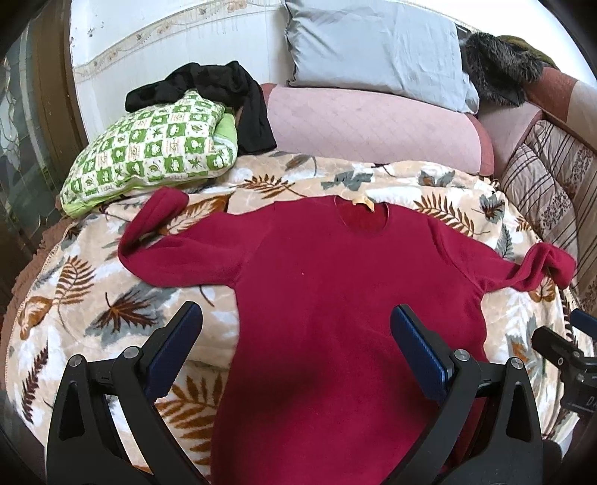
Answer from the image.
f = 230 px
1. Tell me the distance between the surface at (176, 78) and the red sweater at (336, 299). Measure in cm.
Looks like 65.4 cm.
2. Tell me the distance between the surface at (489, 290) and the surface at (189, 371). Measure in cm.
Looks like 42.4 cm.
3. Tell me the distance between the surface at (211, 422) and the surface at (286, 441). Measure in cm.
Looks like 8.0 cm.
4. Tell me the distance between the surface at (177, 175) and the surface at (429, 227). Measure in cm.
Looks like 50.7 cm.
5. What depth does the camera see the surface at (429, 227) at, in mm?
That's 372 mm.
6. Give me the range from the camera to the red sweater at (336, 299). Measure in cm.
Its depth is about 27.2 cm.
